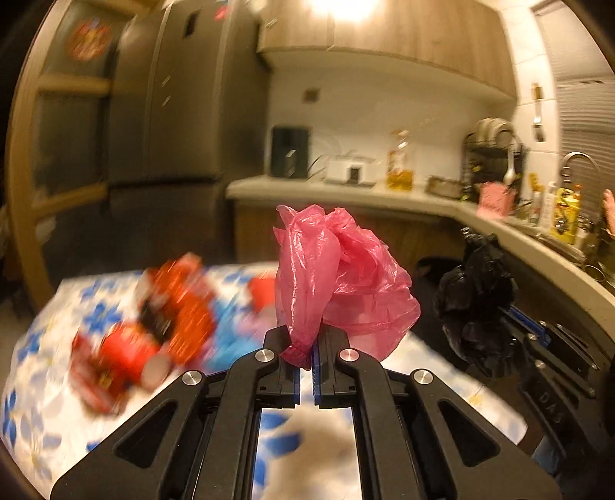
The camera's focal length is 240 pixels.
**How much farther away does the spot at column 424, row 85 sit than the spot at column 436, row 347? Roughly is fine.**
29 in.

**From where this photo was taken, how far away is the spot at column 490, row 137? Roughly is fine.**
35 in.

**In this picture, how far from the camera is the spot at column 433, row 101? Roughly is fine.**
45 in.

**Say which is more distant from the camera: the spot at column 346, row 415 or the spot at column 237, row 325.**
The spot at column 237, row 325.

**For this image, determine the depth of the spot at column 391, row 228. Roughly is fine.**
37 in.

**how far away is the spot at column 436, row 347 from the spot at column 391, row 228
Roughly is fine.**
26 in.

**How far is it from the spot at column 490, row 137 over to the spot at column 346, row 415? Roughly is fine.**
57 in.

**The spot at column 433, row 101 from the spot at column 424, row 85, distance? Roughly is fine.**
5 in.

